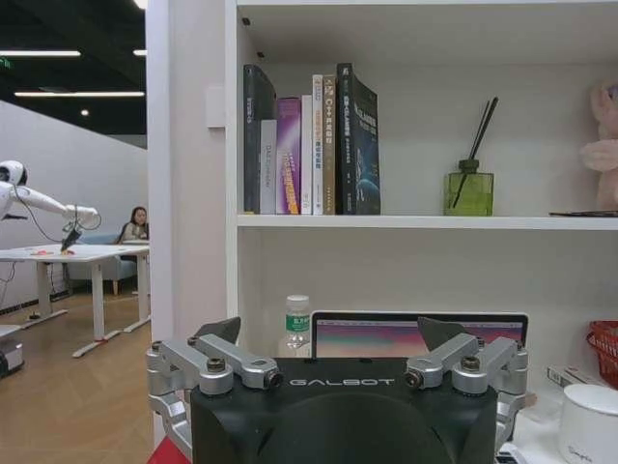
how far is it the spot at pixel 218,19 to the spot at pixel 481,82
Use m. Roughly 0.591 m in a straight line.
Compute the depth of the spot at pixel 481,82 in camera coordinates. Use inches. I'd say 31.9 in.
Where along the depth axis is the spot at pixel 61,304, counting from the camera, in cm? Its depth is about 440.9 cm.
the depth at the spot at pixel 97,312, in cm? Roughly 301.0 cm from the viewpoint.
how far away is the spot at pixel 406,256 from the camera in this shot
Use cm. Approximately 84.7 cm.
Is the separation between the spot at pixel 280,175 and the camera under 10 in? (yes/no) No.
